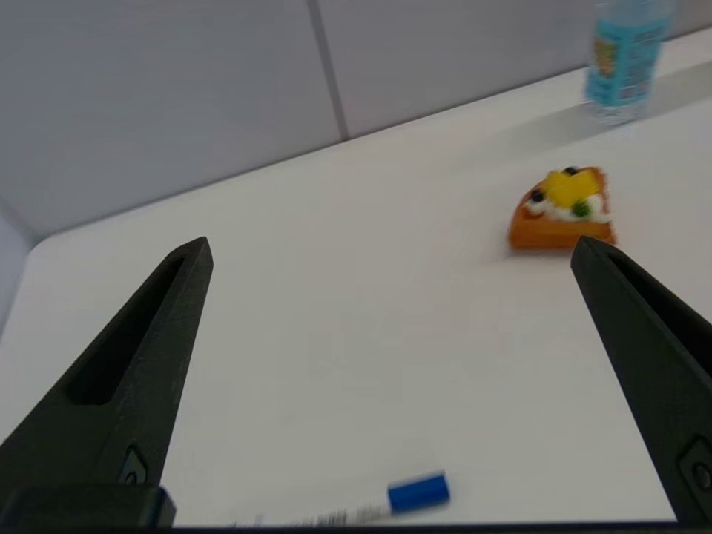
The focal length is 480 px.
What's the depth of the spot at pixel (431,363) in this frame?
37.0cm.
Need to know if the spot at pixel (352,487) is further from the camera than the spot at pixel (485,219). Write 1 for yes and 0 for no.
0
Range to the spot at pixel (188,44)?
48.3cm.
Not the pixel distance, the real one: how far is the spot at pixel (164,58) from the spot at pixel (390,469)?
44.2cm.
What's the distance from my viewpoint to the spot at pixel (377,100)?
57.5cm.
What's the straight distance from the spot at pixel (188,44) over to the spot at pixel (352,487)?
43.9cm.
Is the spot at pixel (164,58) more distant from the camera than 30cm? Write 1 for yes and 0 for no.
1
